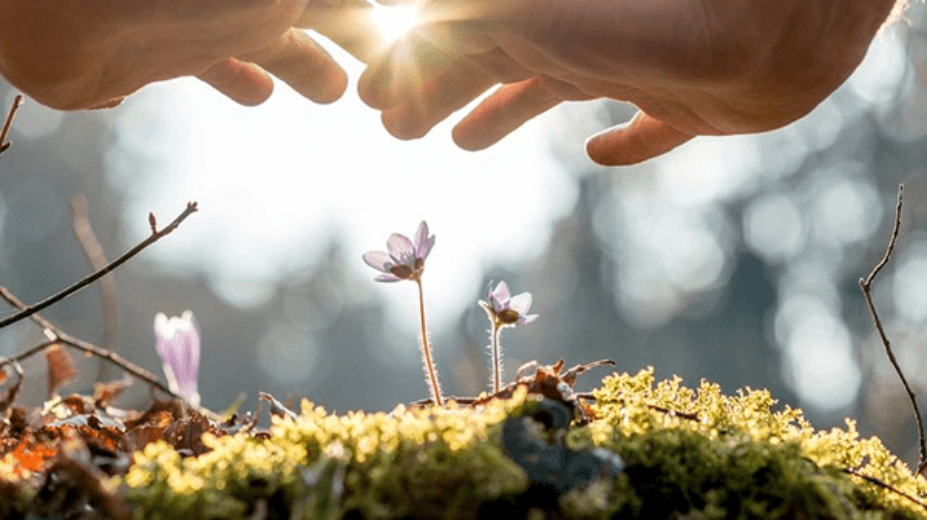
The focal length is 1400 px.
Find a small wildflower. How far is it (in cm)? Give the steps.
Pixel: (411, 270)
Opposite edges: (397, 235), (439, 405)
Size in the image = sqrt((439 - 397)**2 + (405 - 235)**2) = 175 px
Real size ~ 5.8 cm
Distance = focal length * real size / size in the image = 1400 * 5.8 / 175 = 46.4 cm
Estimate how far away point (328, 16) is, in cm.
52.2
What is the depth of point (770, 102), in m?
0.48
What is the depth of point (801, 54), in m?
0.46
